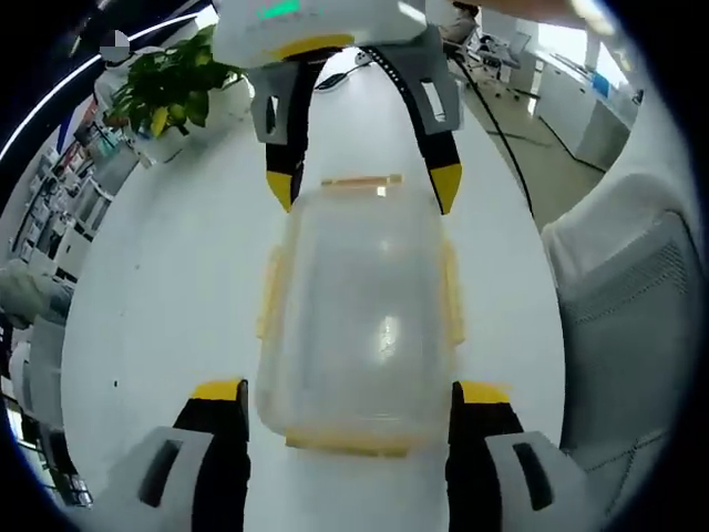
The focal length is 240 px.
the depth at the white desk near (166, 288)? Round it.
0.26 m
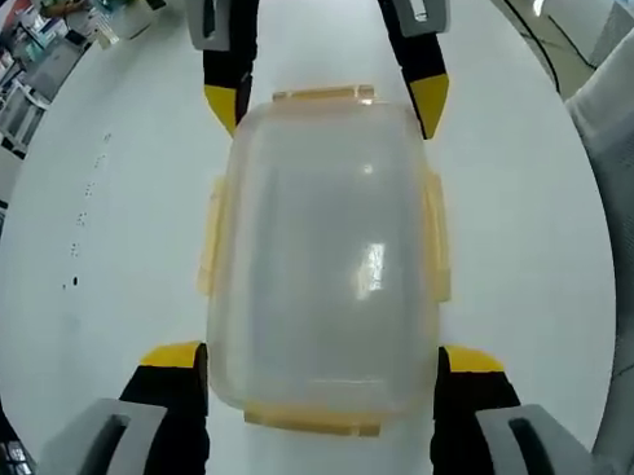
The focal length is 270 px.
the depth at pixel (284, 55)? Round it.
0.27 m
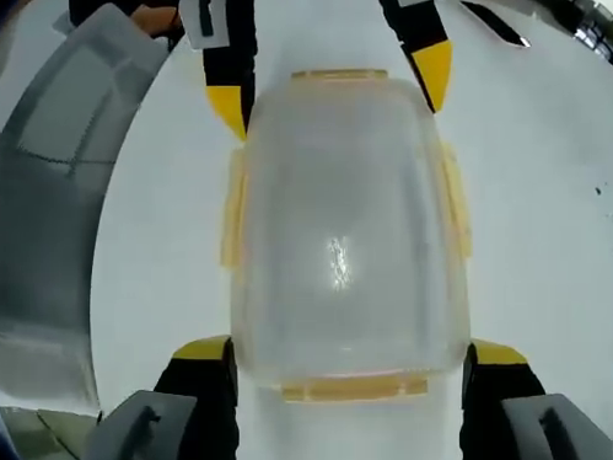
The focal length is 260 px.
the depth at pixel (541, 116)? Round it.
0.20 m
